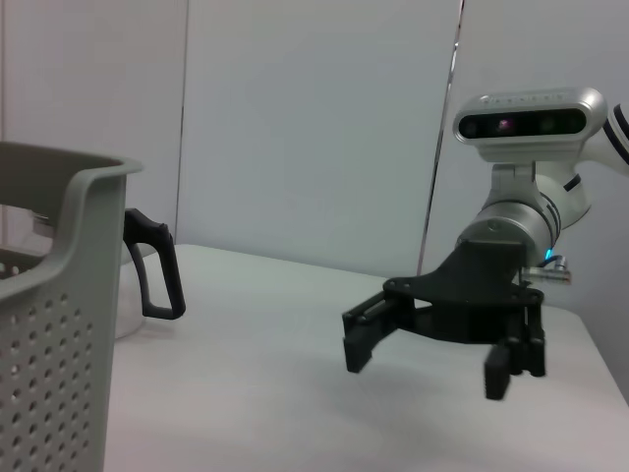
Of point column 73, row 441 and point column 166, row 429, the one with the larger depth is point column 166, row 429.
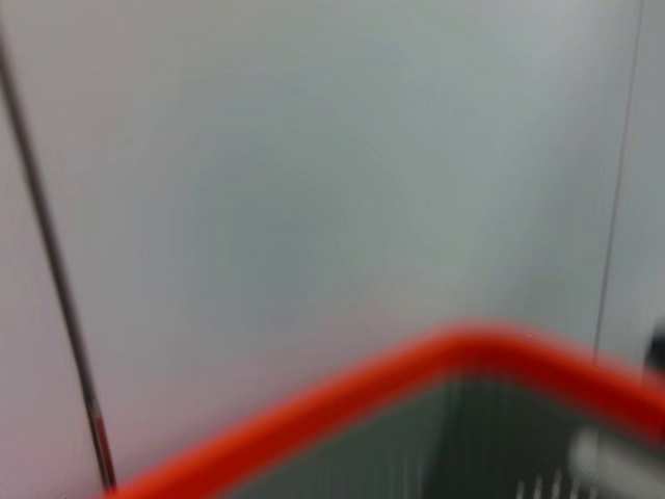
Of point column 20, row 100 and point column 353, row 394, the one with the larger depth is point column 353, row 394.
